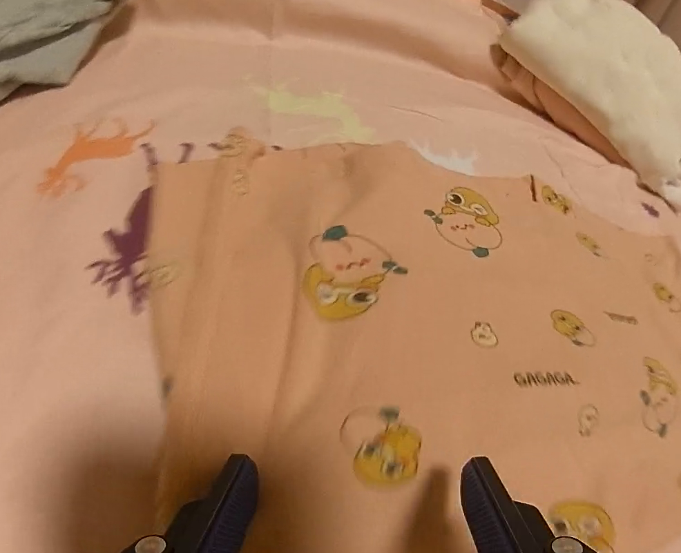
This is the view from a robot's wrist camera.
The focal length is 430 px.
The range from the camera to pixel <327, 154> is 0.23 m.
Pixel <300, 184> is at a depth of 0.20 m.
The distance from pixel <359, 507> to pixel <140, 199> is 0.17 m.
